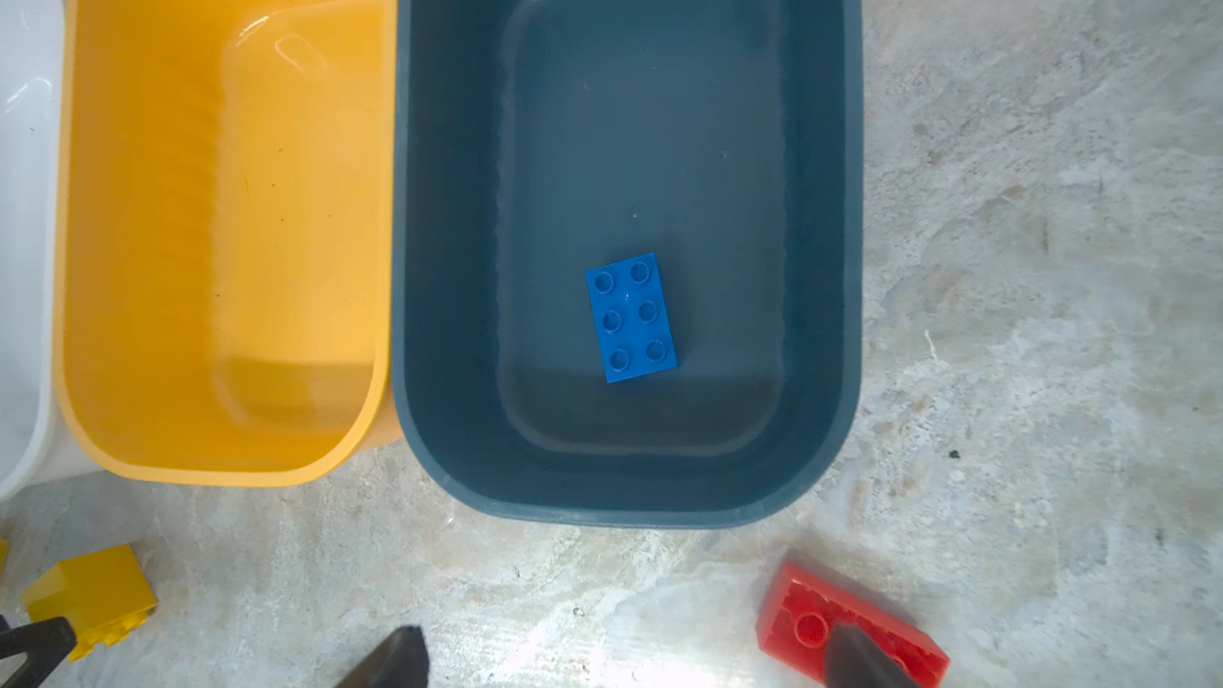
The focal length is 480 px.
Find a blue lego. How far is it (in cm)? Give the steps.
Pixel: (631, 325)
Endpoints: (619, 261), (643, 375)
Apparent size = sqrt((643 - 619)**2 + (375 - 261)**2) = 116 px
True size ~ 4.8 cm
Distance = focal length * true size / apparent size = 480 * 4.8 / 116 = 19.9 cm
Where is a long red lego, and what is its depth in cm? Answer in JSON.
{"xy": [804, 606], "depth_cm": 19.6}
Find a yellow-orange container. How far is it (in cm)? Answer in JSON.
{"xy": [227, 171], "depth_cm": 26.9}
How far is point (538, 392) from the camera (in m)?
0.235
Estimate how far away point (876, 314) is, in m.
0.213
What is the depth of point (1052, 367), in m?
0.200
